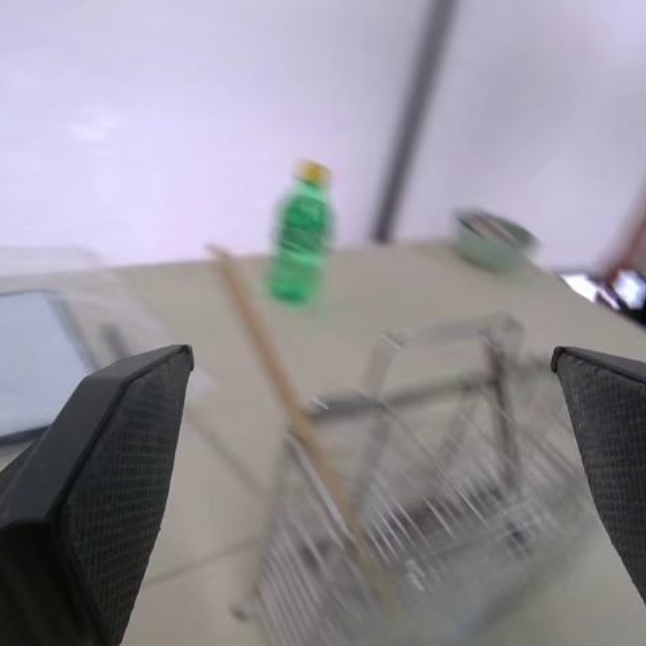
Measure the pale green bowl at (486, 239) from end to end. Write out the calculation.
Real size ≈ 12.9 cm
Edges: (457, 229), (530, 256)
Size in pixels = √((530 − 457)² + (256 − 229)²) = 78 px
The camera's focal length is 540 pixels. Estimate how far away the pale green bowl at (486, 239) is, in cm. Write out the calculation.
Depth = focal length × real size / size in pixels = 540 × 12.9 / 78 = 89.3 cm
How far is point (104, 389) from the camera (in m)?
0.07
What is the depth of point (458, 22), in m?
0.83
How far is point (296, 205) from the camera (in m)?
0.56
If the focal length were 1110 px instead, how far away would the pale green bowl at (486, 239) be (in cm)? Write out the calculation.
Depth = focal length × real size / size in pixels = 1110 × 12.9 / 78 = 183.6 cm
